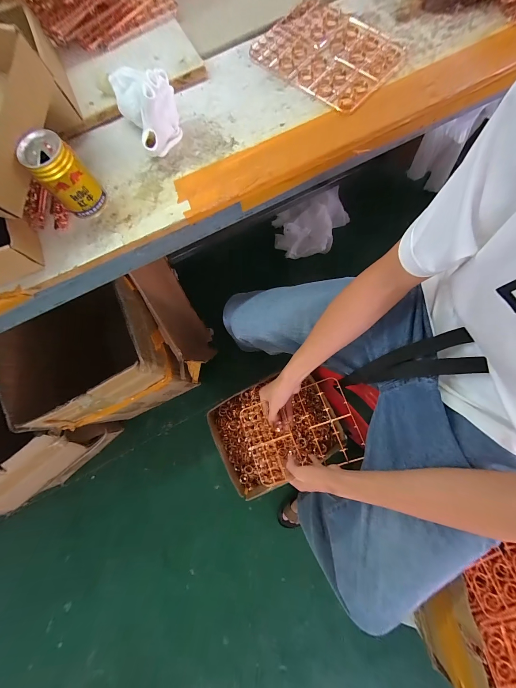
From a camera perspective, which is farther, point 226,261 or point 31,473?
point 226,261

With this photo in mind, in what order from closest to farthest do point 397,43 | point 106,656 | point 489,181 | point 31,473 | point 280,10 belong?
1. point 489,181
2. point 397,43
3. point 280,10
4. point 31,473
5. point 106,656

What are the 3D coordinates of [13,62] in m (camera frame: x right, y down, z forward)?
(-0.330, -0.380, 0.339)

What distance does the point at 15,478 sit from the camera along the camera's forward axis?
2.213 feet

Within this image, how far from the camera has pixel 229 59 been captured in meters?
0.456

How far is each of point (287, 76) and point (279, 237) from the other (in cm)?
64.0

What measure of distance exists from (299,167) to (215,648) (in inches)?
54.81

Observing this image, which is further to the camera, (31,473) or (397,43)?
(31,473)

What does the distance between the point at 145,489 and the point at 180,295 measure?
2.488 feet

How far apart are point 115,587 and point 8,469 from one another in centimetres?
60.6

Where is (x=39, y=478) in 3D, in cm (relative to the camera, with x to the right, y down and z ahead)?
(-62.4, 38.4, 72.1)

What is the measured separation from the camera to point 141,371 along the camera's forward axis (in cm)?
61.1

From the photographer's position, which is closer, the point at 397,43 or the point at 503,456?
the point at 503,456

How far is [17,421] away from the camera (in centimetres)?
58.5

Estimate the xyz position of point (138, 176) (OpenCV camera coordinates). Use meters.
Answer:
(-0.198, -0.277, 0.416)

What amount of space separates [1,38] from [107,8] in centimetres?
25.6

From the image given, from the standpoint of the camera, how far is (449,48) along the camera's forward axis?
421 millimetres

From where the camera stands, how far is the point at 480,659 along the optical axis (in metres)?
0.420

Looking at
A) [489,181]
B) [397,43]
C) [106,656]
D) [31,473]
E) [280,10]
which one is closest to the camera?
[489,181]

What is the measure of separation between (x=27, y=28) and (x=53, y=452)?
0.895 meters

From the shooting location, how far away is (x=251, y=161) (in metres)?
0.409

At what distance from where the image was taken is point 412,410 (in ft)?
1.339

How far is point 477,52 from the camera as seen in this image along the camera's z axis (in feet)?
1.366
